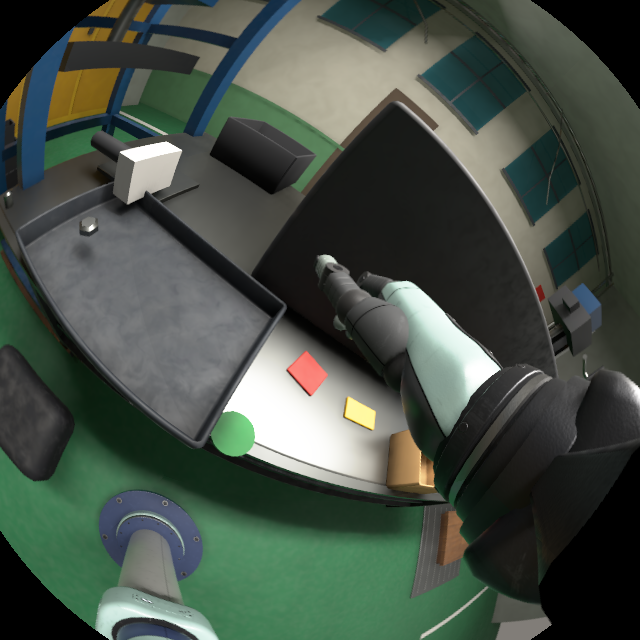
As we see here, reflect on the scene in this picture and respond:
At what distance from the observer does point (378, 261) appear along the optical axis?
39.3cm

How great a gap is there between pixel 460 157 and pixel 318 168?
7.040 feet

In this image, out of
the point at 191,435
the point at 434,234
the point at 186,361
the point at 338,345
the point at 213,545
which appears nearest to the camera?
the point at 191,435

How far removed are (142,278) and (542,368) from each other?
102.6cm

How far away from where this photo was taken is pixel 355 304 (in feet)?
0.389

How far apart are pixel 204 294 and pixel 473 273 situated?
1.641 feet

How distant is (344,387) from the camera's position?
49.4cm

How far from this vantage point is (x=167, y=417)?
24.6 cm

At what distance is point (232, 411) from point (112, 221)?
45.2 centimetres

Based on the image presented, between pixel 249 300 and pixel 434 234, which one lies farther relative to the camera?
pixel 249 300

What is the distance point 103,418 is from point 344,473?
107.4cm

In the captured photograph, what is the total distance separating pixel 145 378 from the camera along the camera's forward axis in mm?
252

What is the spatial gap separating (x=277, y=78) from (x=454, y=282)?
3.890m

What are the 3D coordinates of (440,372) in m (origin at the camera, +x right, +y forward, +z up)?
(0.042, 0.071, -0.018)

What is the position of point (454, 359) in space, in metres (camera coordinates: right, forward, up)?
(0.047, 0.070, -0.014)

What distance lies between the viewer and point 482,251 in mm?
326

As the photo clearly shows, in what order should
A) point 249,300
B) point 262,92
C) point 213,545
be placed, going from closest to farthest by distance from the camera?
1. point 249,300
2. point 213,545
3. point 262,92

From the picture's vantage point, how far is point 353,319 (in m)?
0.114

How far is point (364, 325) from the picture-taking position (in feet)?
0.352

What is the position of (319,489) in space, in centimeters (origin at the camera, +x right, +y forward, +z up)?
(-0.2, 91.6, -82.7)

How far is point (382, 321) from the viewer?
10.2cm

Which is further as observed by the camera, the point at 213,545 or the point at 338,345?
the point at 213,545

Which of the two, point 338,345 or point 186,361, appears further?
point 338,345
